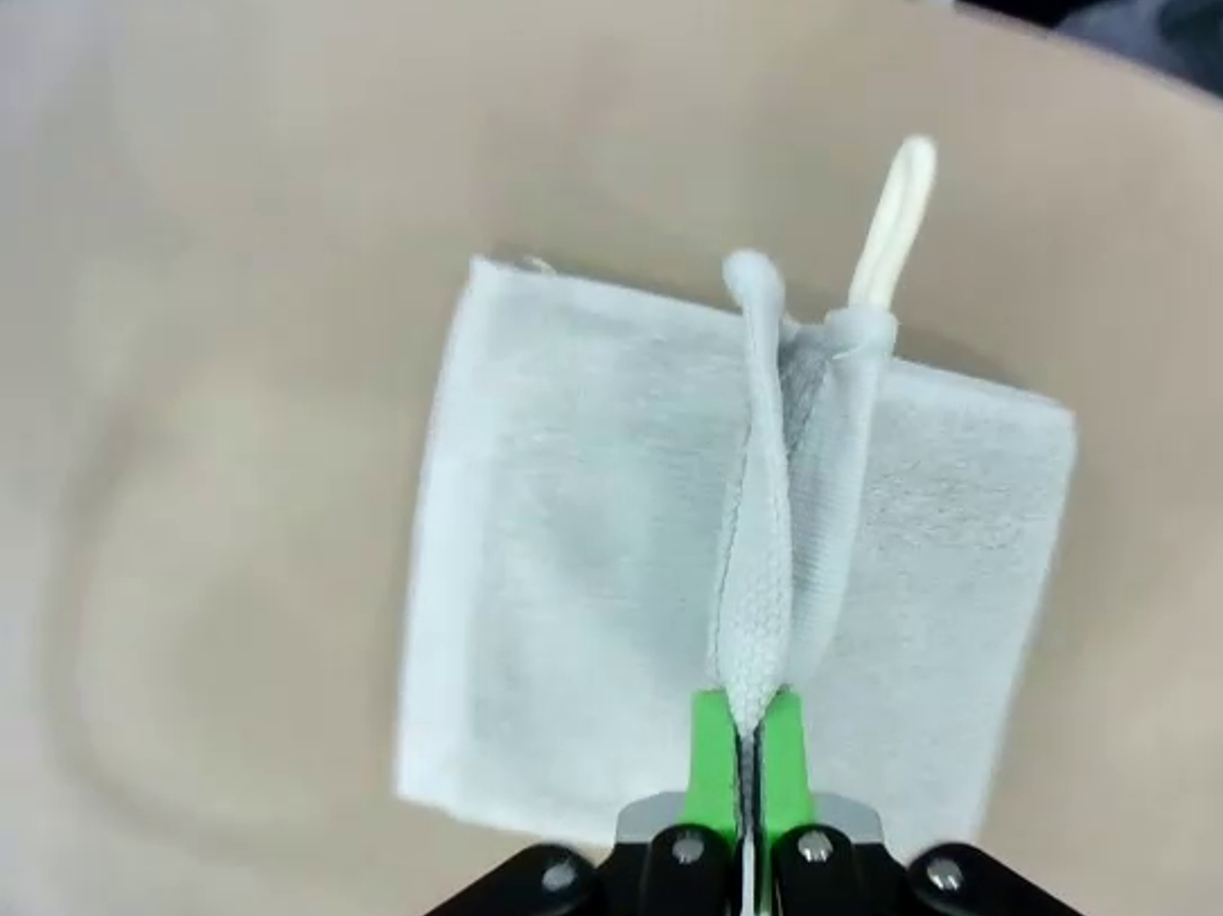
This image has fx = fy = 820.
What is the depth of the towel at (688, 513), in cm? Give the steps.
True size ≈ 20.5 cm
Edges: (422, 489), (1051, 546)
Apparent size = √((1051 - 422)² + (546 - 489)²) = 632 px
Depth = focal length × true size / apparent size = 820 × 20.5 / 632 = 26.6 cm
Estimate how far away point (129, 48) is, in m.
0.207
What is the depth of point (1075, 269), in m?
0.241
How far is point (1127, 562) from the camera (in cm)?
26.1
